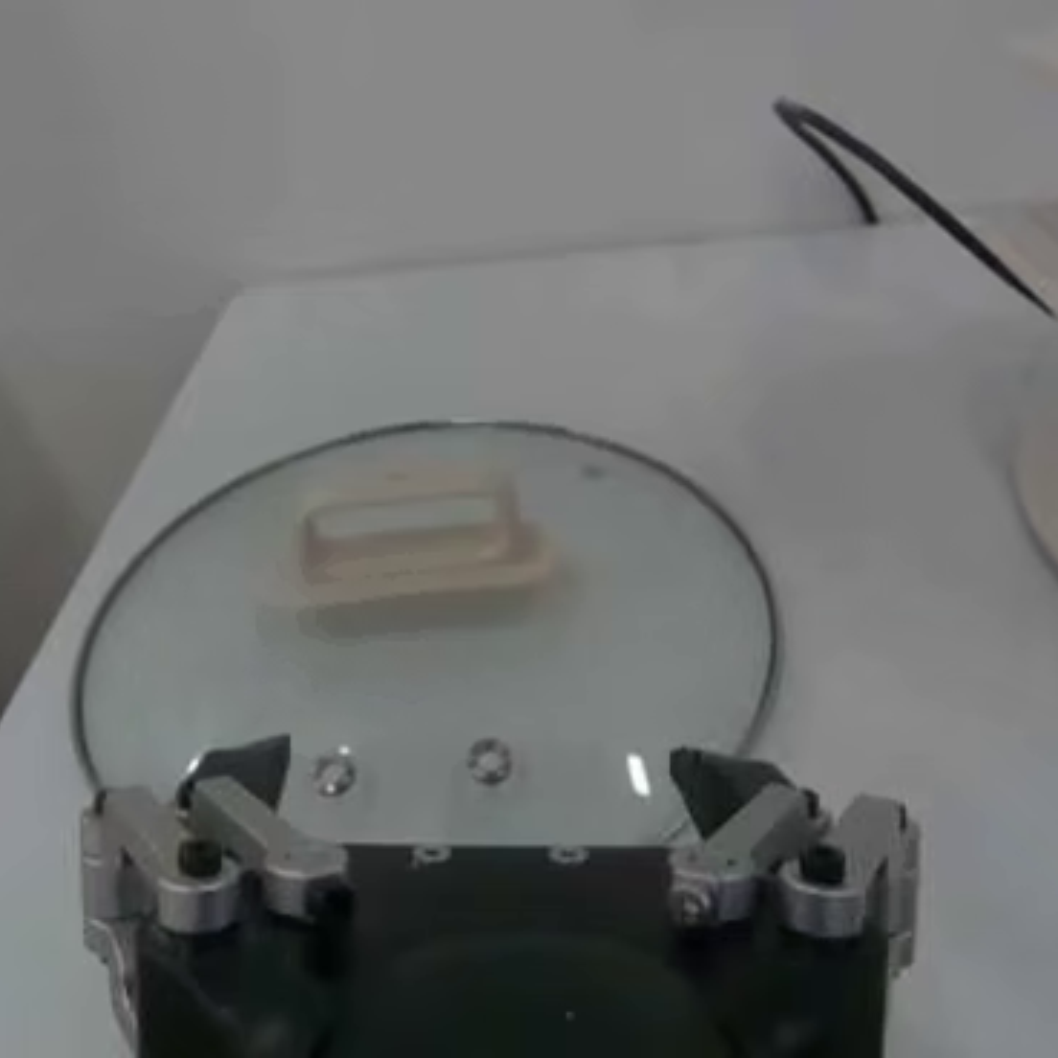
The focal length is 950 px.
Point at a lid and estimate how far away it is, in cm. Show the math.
Location: (464, 599)
Edge pixels: (90, 633), (774, 633)
Size in the image = 774 - 90 = 684 px
Actual size ~ 28.0 cm
Distance from the camera = focal length * actual size / size in the image = 950 * 28.0 / 684 = 38.9 cm
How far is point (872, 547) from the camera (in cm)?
39.9
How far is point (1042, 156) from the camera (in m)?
0.630
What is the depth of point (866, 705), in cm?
33.5
